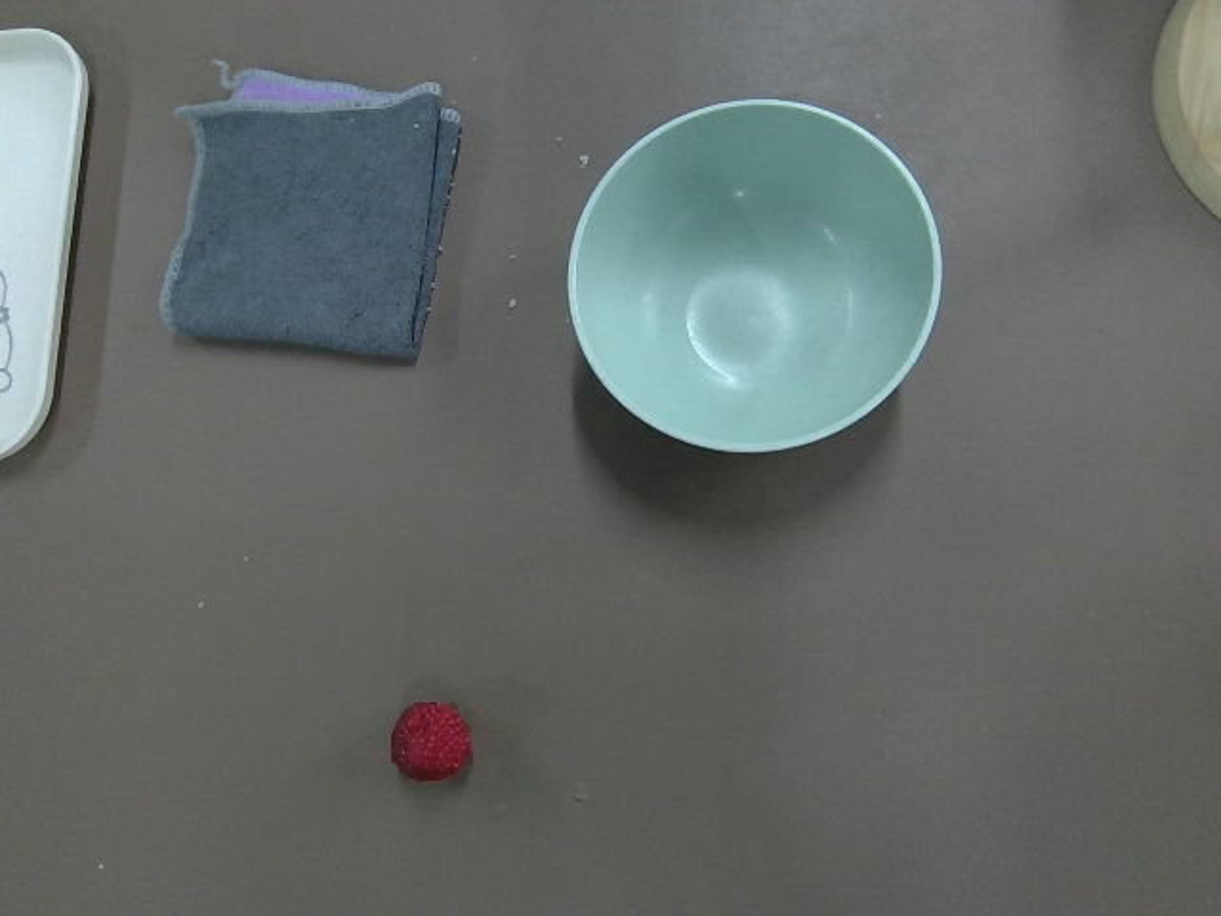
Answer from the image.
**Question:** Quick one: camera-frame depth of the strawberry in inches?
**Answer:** 13.4

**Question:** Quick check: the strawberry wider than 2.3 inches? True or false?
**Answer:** False.

